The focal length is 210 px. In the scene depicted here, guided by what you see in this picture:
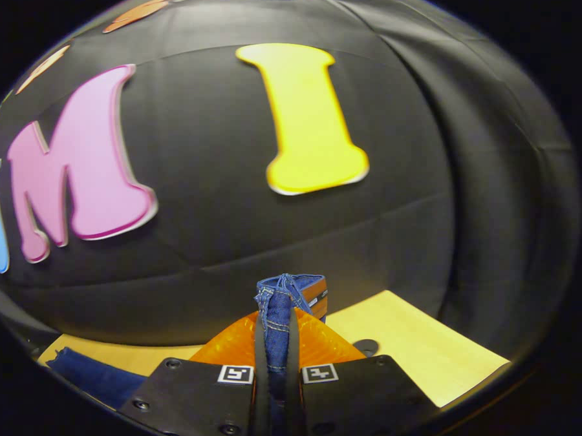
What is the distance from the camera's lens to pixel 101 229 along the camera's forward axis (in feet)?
0.764

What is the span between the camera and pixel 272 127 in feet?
0.999

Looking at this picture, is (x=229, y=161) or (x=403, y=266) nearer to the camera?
(x=229, y=161)

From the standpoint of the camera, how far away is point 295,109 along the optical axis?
0.307 m

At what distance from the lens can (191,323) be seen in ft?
1.148

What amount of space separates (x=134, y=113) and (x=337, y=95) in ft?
1.190

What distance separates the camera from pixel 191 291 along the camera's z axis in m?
0.332

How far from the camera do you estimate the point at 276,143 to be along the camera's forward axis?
1.030 feet

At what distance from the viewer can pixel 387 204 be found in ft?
1.361

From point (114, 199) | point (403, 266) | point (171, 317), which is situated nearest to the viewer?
point (114, 199)

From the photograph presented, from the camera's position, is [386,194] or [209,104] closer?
[209,104]

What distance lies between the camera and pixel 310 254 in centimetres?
38.4

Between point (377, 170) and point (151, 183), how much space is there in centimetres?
41.5

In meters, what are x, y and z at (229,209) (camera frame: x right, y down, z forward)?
(-0.098, -0.015, 0.323)

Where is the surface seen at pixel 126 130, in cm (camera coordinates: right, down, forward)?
(-25.4, -15.9, 22.0)

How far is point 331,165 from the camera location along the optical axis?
13.99 inches

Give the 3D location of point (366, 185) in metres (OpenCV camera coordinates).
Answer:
(0.151, -0.072, 0.389)

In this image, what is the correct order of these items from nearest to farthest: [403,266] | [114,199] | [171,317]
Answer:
[114,199] → [171,317] → [403,266]

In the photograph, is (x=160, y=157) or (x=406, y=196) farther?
(x=406, y=196)

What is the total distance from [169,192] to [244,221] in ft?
0.443

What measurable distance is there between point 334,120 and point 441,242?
0.485m

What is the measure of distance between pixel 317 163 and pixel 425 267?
0.463 m

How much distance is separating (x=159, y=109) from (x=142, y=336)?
553 mm
